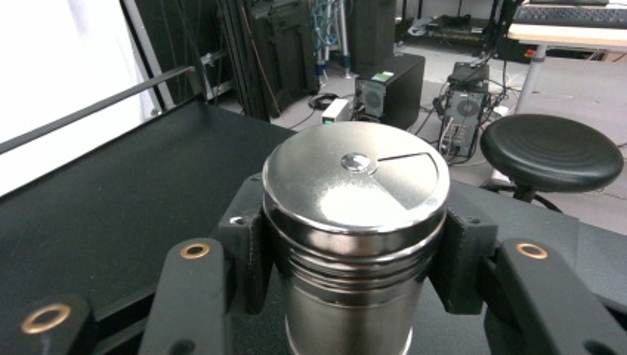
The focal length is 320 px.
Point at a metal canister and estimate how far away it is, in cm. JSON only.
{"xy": [355, 176], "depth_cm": 6.9}
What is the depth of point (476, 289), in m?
0.073
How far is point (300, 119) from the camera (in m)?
1.890
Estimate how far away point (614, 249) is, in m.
0.148
